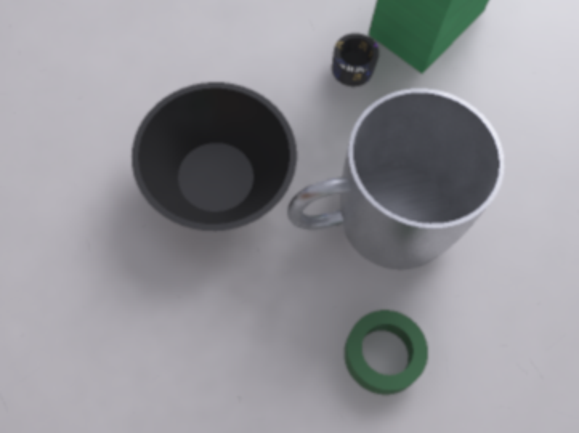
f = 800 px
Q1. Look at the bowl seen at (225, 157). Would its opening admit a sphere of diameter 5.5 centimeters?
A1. yes

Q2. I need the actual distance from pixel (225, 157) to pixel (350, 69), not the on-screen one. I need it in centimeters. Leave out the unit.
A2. 11.1

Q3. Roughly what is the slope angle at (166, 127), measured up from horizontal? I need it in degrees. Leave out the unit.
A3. 58

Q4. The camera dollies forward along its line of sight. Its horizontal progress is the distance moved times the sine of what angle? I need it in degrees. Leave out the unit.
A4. 22

